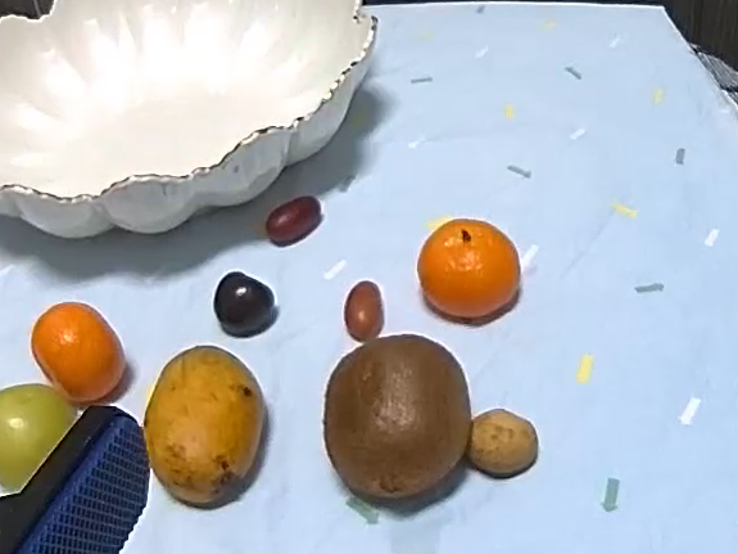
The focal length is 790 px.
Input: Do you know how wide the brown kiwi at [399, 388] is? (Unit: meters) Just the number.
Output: 0.052
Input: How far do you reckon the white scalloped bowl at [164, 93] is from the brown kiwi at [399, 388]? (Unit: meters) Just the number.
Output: 0.345
